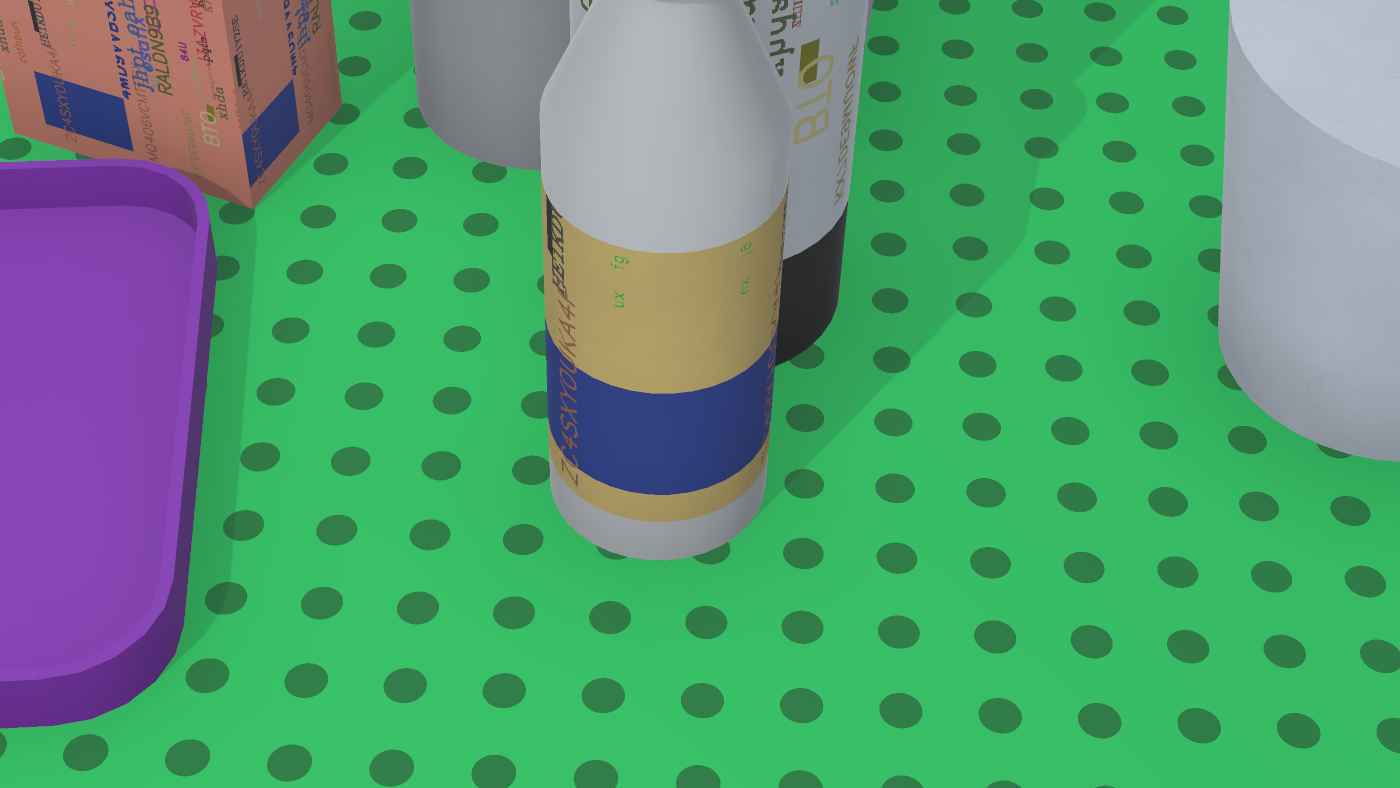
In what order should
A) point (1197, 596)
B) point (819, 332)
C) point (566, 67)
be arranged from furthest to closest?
1. point (819, 332)
2. point (1197, 596)
3. point (566, 67)

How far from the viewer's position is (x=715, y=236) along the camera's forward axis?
0.495 metres

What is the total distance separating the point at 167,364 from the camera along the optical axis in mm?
610

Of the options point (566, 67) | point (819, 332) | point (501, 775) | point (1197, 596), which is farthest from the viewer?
point (819, 332)

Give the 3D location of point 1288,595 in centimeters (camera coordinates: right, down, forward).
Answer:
(14.9, 5.1, 56.9)

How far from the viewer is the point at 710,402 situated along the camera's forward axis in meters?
0.533

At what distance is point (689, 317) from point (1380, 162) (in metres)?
0.164

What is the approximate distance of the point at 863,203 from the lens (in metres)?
0.669

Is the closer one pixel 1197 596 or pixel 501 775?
pixel 501 775

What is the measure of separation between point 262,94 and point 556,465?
6.10 inches

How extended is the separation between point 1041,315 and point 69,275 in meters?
0.275

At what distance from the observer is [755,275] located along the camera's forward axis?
51.3 cm

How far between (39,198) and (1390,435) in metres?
0.384

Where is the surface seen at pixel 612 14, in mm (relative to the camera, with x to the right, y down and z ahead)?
(-18, -80, 473)

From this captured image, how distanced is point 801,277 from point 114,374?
0.187 m

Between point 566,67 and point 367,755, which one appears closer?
point 566,67

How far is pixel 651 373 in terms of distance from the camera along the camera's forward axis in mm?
522

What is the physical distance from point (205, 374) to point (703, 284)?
17.2 centimetres

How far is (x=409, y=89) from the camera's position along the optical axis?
2.300ft

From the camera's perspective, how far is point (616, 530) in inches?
22.26

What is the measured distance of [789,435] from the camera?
603 mm

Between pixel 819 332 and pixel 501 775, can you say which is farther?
pixel 819 332

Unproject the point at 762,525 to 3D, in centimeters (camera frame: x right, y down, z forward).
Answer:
(1.6, 3.4, 58.0)
